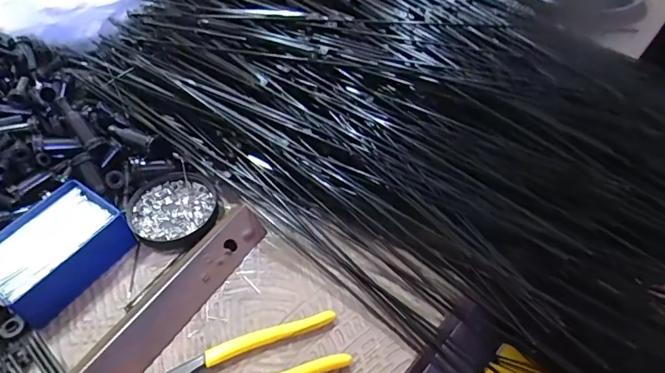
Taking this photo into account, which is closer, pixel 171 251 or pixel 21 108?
pixel 171 251

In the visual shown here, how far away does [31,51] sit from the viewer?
516 millimetres

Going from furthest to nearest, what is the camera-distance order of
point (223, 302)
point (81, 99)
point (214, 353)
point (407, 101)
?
1. point (81, 99)
2. point (407, 101)
3. point (223, 302)
4. point (214, 353)

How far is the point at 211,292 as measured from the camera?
0.38 meters

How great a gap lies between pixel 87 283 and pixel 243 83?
244mm

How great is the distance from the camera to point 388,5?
0.50m

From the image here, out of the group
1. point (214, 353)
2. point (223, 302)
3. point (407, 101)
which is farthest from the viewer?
point (407, 101)

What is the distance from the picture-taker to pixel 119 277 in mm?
396

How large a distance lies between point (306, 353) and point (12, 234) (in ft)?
0.93

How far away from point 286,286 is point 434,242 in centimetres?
59.9

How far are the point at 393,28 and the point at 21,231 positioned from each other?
0.42m

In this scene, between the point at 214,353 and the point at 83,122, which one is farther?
the point at 83,122

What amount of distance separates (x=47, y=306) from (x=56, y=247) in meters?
0.06

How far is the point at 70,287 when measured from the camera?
37.8 cm

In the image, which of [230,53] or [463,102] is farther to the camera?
[230,53]

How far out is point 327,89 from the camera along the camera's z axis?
45.6 centimetres

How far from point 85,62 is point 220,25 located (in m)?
0.17

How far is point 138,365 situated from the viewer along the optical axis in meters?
0.34

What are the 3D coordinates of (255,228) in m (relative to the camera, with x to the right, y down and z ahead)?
(-0.074, 0.040, 0.418)

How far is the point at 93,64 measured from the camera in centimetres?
50.5

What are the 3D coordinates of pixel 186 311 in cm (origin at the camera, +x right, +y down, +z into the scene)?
(-12.4, 10.6, 37.1)

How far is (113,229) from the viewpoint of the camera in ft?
1.29

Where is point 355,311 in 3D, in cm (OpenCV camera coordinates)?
(1.9, 10.6, 37.7)
